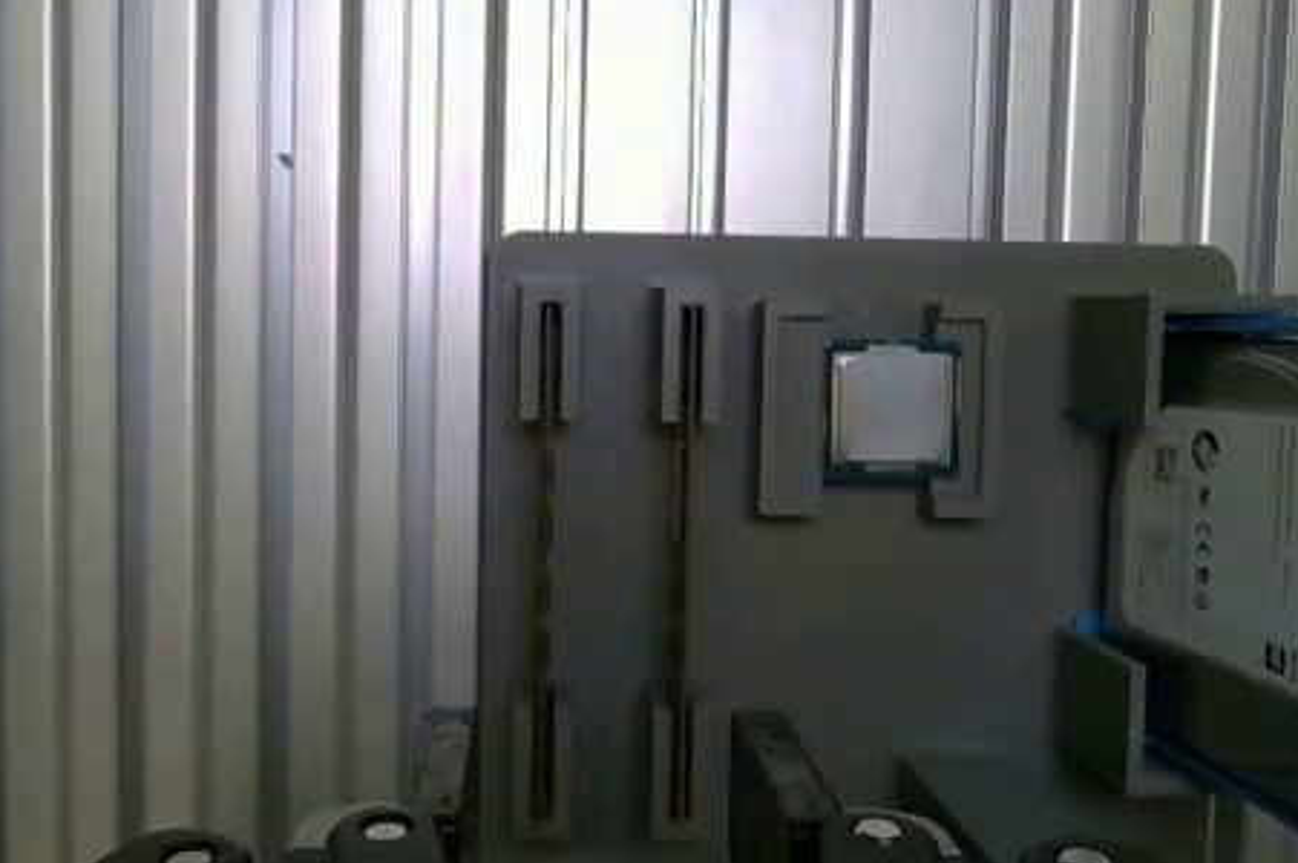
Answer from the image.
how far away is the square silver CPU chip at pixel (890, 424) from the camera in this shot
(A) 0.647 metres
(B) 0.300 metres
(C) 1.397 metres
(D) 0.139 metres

(B)

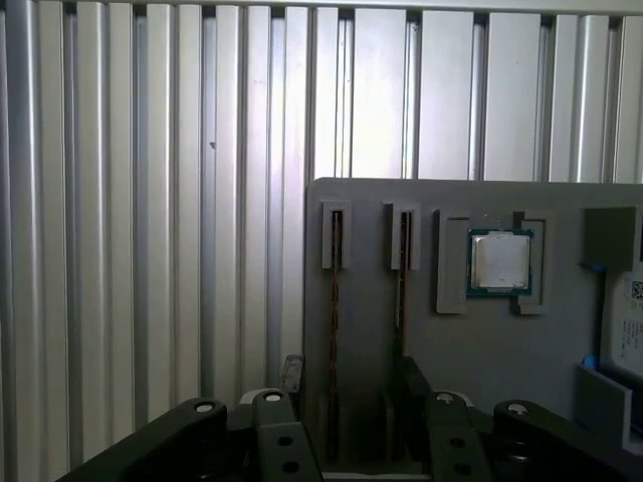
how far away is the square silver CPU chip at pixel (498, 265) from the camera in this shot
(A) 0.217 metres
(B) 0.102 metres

(A)

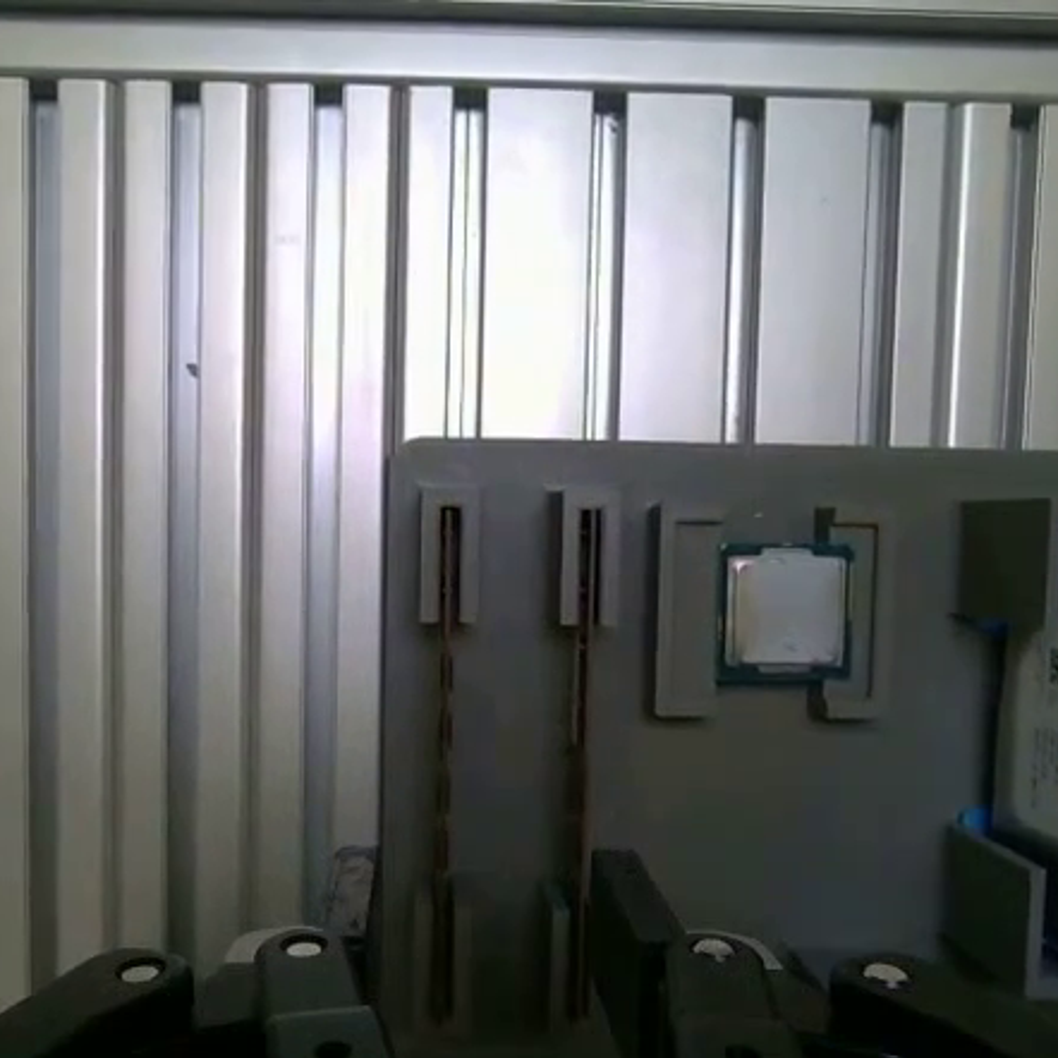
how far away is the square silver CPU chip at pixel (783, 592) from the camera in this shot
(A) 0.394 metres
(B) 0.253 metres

(B)

